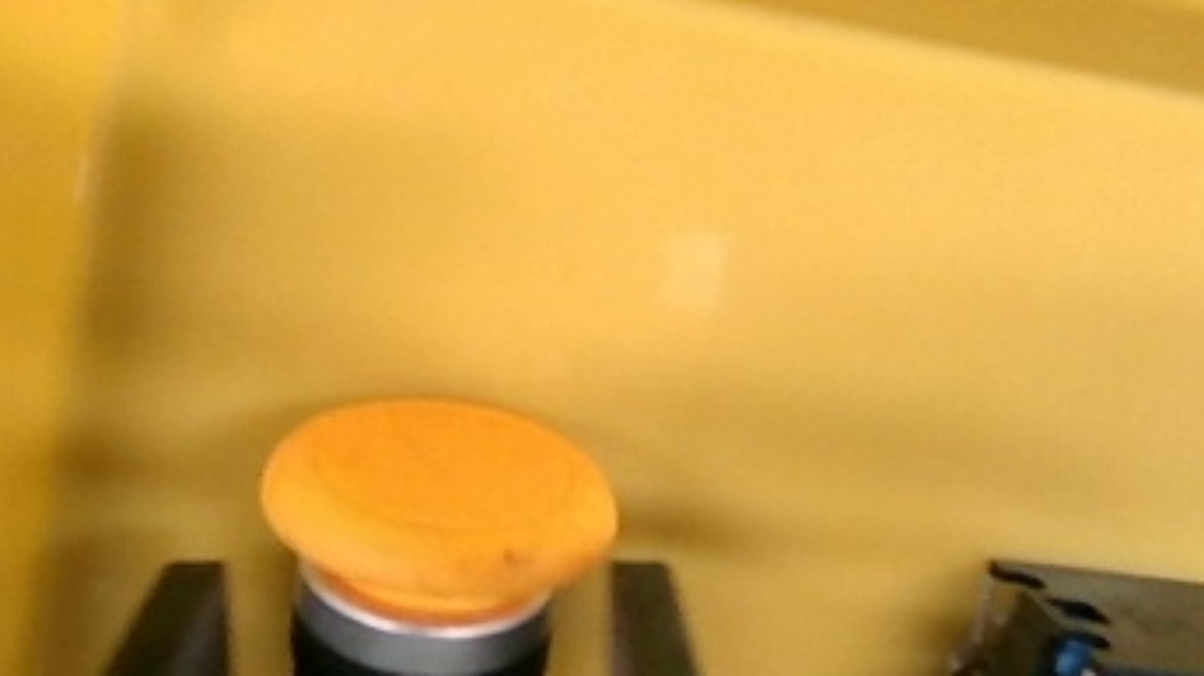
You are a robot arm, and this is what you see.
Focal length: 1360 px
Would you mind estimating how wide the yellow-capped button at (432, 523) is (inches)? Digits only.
1.5
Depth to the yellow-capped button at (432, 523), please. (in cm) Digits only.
14.3
